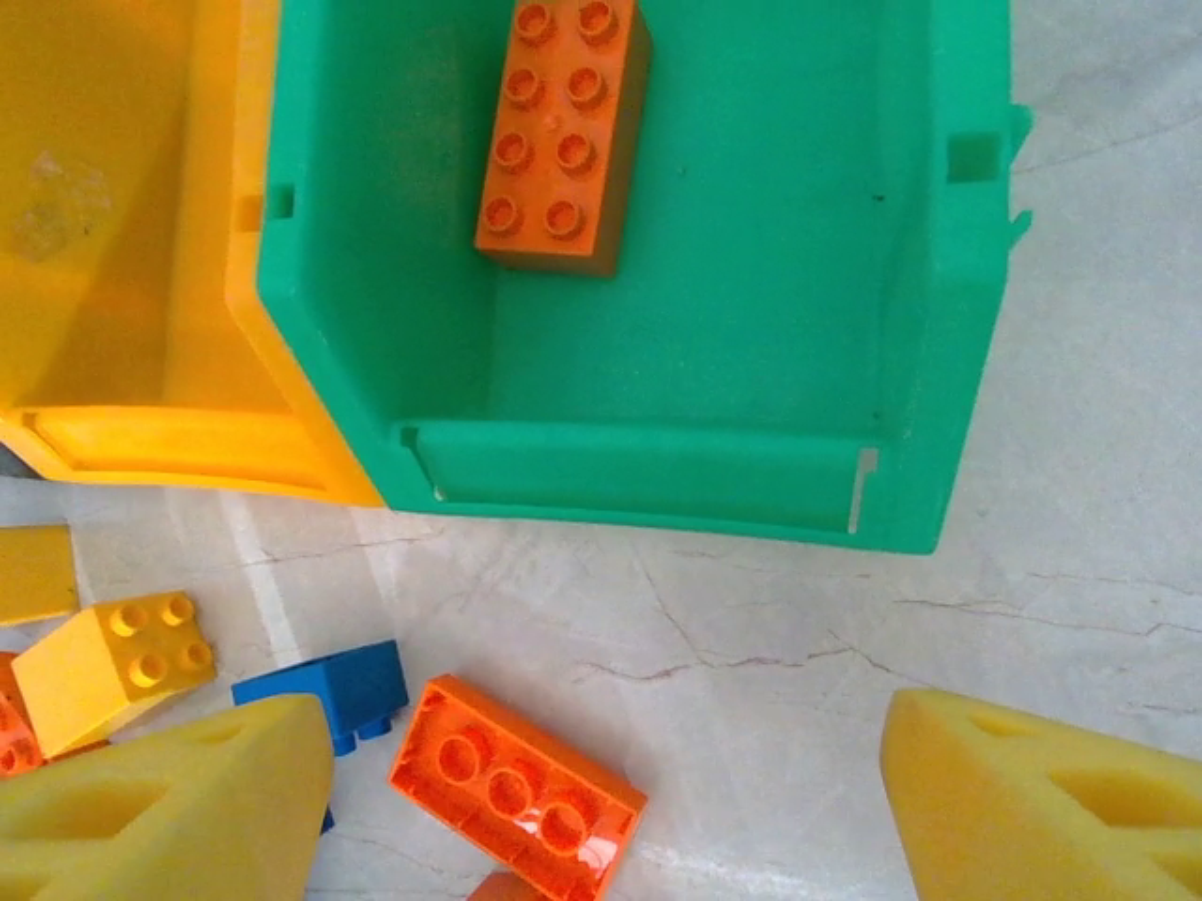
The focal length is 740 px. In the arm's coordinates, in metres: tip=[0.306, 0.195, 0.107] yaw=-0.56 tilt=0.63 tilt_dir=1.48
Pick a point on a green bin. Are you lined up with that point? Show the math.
Green bin: pixel (752, 472)
Where the gripper would land if lowered straight down: (723, 626)
Gap right in the picture ≈ 0.013 m
Gap up in the picture ≈ 0.035 m
Picture right, in the arm's axes = (cos(yaw), sin(yaw)) = (cos(-0.56), sin(-0.56)) = (0.847, -0.531)
Picture up, in the arm's axes = (-sin(yaw), cos(yaw)) = (0.531, 0.847)
Move = gap right × picture right + gap up × picture up = 0.013 × (0.847, -0.531) + 0.035 × (0.531, 0.847) = (0.030, 0.023) m
Target = tip + move = (0.306, 0.195) + (0.030, 0.023) = (0.336, 0.218) m
Length of the move = √(0.030² + 0.023²) = 0.038 m
Lined up (within 0.02 m)? 0.038 ≥ 0.02, so no
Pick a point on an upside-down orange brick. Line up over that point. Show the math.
Upside-down orange brick: pixel (517, 791)
Where the gripper would land if lowered straight down: (723, 626)
Gap right in the picture ≈ -0.053 m
Gap up in the picture ≈ -0.042 m
Picture right, in the arm's axes = (cos(yaw), sin(yaw)) = (cos(-0.56), sin(-0.56)) = (0.847, -0.531)
Picture up, in the arm's axes = (-sin(yaw), cos(yaw)) = (0.531, 0.847)
Move = gap right × picture right + gap up × picture up = -0.053 × (0.847, -0.531) + (-0.042) × (0.531, 0.847) = (-0.067, -0.007) m
Target = tip + move = (0.306, 0.195) + (-0.067, -0.007) = (0.239, 0.188) m
Length of the move = √((-0.067)² + (-0.007)²) = 0.067 m
Lined up before the move (within 0.02 m)? 0.067 ≥ 0.02, so no
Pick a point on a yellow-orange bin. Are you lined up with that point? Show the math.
Yellow-orange bin: pixel (113, 226)
Where the gripper would land if lowered straight down: (723, 626)
Gap right in the picture ≈ -0.176 m
Gap up in the picture ≈ 0.117 m
Picture right, in the arm's axes = (cos(yaw), sin(yaw)) = (cos(-0.56), sin(-0.56)) = (0.847, -0.531)
Picture up, in the arm's axes = (-sin(yaw), cos(yaw)) = (0.531, 0.847)
Move = gap right × picture right + gap up × picture up = -0.176 × (0.847, -0.531) + 0.117 × (0.531, 0.847) = (-0.087, 0.193) m
Target = tip + move = (0.306, 0.195) + (-0.087, 0.193) = (0.219, 0.388) m
Length of the move = √((-0.087)² + 0.193²) = 0.212 m
Lined up (within 0.02 m)? 0.212 ≥ 0.02, so no
